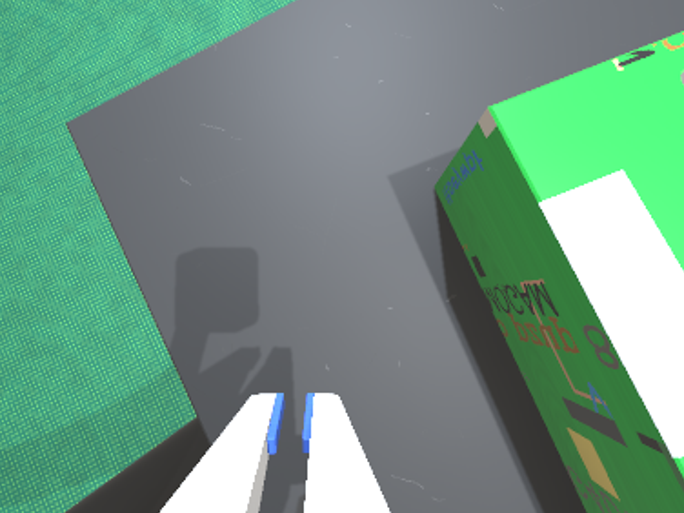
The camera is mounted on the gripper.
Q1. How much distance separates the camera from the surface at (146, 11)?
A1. 0.996 m.

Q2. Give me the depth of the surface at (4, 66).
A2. 0.994 m.

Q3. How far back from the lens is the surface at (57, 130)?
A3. 0.957 m.

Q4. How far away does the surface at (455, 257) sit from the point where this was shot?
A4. 0.169 m.

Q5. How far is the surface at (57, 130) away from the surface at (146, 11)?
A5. 0.452 m.

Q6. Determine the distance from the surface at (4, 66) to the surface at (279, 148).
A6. 1.391 m.

